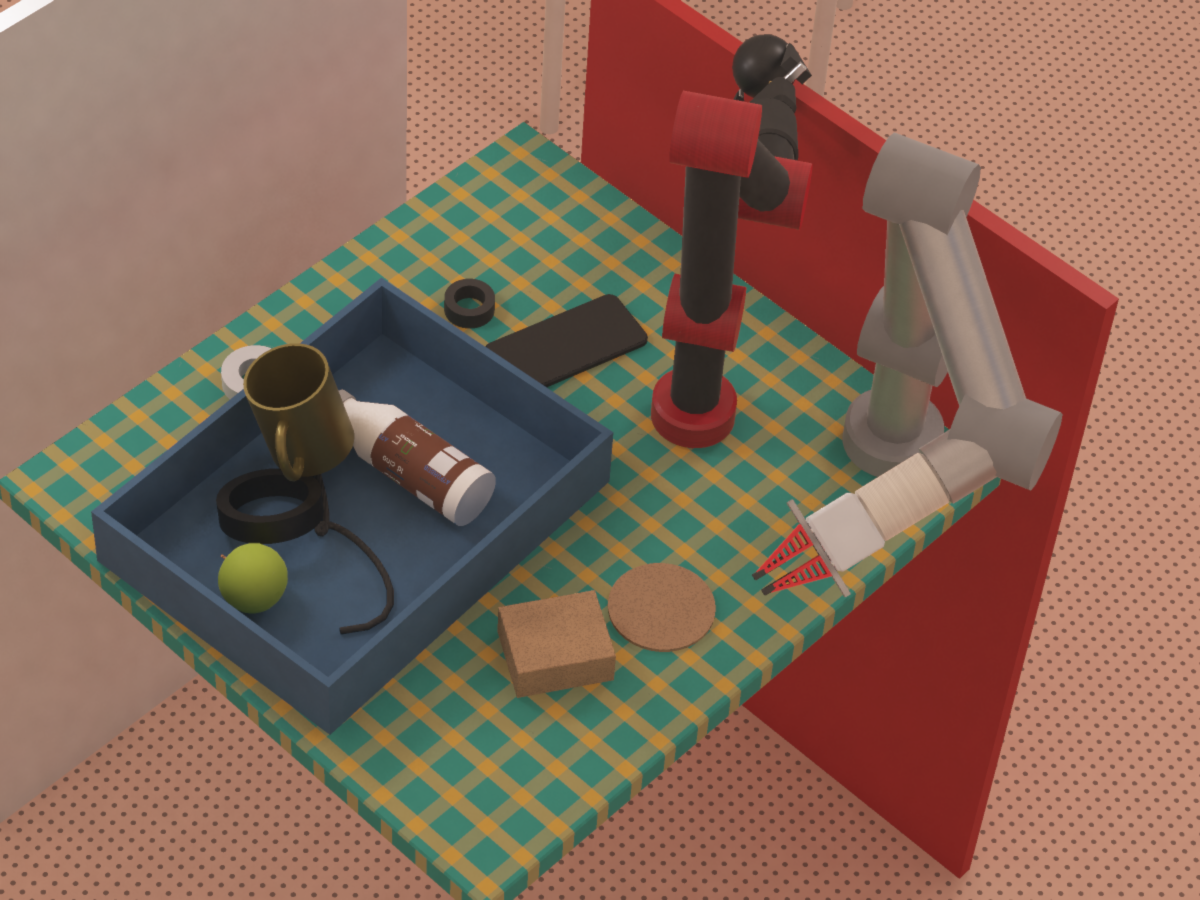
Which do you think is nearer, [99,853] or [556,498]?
[556,498]

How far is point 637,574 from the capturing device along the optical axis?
2.98 m

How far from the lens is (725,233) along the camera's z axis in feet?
9.26

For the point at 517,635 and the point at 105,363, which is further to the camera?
the point at 105,363

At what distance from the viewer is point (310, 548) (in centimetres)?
298.1

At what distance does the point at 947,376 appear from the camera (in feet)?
10.71

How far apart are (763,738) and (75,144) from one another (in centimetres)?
127.3

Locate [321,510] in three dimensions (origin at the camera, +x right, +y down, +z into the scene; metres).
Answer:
(-0.264, 0.057, 2.968)

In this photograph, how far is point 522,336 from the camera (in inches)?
124.39

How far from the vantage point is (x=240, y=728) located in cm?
390.2

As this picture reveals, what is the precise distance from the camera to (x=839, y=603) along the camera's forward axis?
2974 mm

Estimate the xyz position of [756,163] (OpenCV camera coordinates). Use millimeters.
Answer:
(139, -254, 2777)

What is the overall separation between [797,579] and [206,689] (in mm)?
1379

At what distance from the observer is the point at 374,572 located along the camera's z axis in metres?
2.97

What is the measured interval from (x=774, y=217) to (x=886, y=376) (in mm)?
198

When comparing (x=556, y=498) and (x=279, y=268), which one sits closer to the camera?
(x=556, y=498)

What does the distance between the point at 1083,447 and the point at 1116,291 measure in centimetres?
30.2
